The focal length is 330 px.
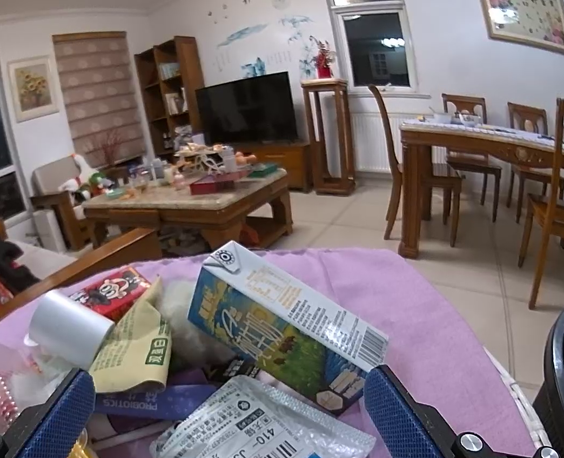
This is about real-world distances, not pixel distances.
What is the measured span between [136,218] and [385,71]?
9.202ft

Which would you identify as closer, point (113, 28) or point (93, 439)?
point (93, 439)

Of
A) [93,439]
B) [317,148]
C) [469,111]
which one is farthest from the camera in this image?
[317,148]

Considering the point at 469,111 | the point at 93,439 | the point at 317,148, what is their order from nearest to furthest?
the point at 93,439, the point at 469,111, the point at 317,148

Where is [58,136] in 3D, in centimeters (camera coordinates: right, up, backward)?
(-239.3, 114.1, -302.0)

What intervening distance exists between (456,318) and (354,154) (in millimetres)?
3350

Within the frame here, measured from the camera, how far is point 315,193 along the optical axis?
127.76 inches

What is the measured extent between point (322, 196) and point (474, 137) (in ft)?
5.907

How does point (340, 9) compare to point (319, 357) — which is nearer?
point (319, 357)

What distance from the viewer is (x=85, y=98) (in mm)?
3271

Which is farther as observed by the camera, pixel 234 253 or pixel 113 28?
pixel 113 28

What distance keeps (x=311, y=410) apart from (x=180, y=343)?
94 mm

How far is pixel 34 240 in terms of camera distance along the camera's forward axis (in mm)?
2681

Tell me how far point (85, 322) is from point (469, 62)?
11.622ft

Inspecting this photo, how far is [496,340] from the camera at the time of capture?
1.170 metres

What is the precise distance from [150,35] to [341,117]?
9.997 feet

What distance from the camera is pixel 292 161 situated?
10.718 ft

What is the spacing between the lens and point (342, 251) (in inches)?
14.32

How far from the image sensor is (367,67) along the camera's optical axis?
317.0 cm

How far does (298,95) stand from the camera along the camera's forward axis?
3.352 m

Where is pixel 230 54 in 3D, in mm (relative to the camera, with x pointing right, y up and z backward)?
(-520, 2131, -3642)

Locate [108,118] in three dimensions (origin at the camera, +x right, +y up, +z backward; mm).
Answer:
(-2051, 1460, -3601)

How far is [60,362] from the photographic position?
16.2 centimetres
